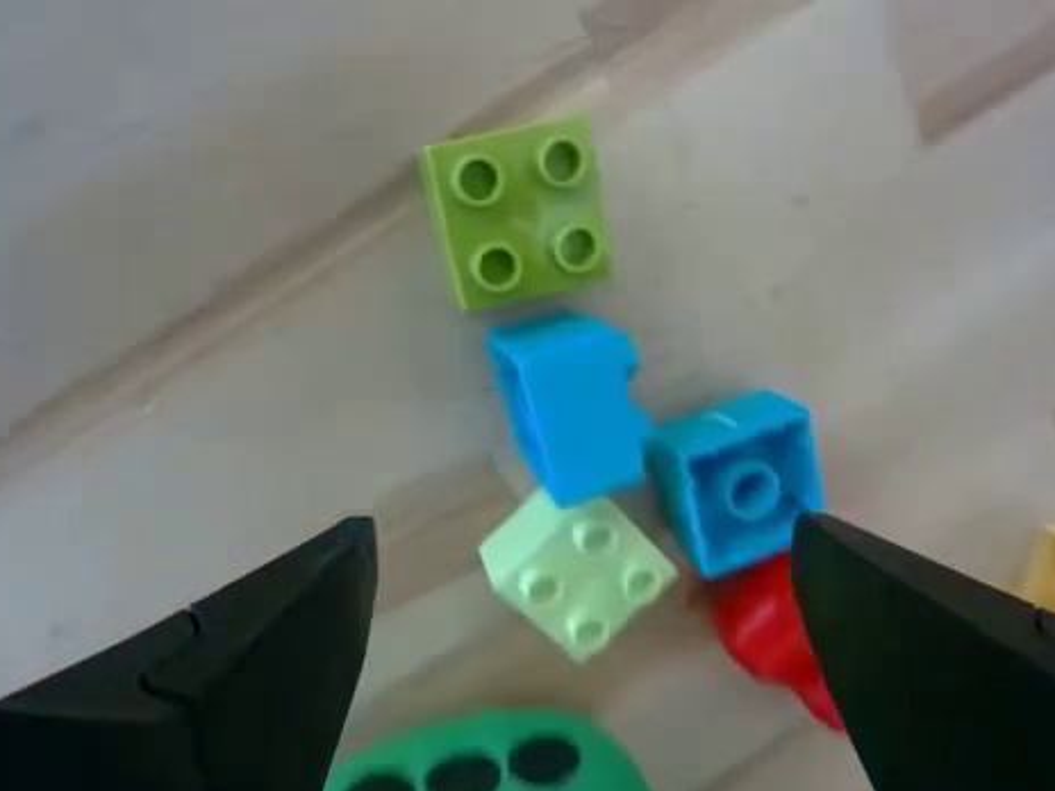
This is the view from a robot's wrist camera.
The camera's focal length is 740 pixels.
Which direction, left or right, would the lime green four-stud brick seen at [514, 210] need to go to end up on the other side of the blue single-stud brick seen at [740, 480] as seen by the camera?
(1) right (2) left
(1)
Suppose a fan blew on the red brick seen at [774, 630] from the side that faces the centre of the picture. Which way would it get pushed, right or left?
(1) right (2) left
(1)
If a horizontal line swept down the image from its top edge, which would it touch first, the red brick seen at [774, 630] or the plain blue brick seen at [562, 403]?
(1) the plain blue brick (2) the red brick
(1)
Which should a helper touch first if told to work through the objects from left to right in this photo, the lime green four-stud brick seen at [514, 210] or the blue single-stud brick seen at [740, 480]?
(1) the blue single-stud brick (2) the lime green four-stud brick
(2)
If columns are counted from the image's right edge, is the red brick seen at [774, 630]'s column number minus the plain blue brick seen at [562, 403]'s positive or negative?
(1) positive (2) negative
(2)
